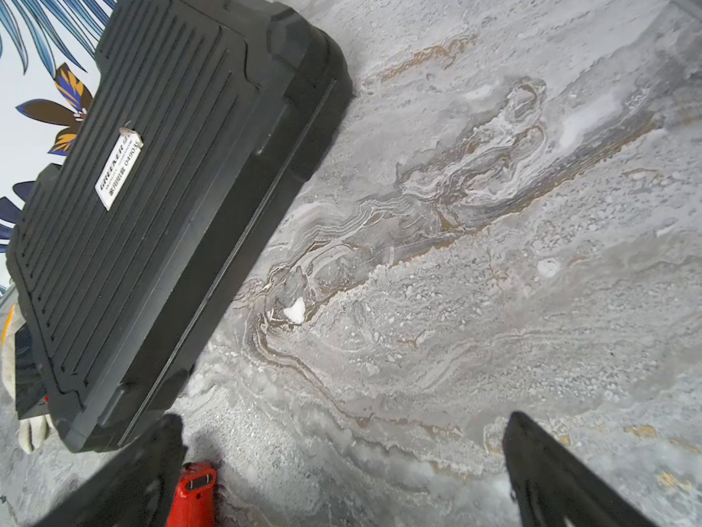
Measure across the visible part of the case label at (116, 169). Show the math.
Real span ≈ 6.5 cm
Edges: (102, 203), (134, 130)
Span in pixels = √((134 - 102)² + (203 - 130)²) = 80 px
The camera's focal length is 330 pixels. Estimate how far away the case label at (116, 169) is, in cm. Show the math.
Distance from the camera = focal length × real span / span in pixels = 330 × 6.5 / 80 = 26.8 cm
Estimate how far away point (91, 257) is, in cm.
28.3
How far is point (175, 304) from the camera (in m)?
0.243
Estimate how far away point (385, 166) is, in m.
0.246
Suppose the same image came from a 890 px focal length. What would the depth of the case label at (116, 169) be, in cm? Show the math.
Distance from the camera = focal length × real span / span in pixels = 890 × 6.5 / 80 = 72.3 cm
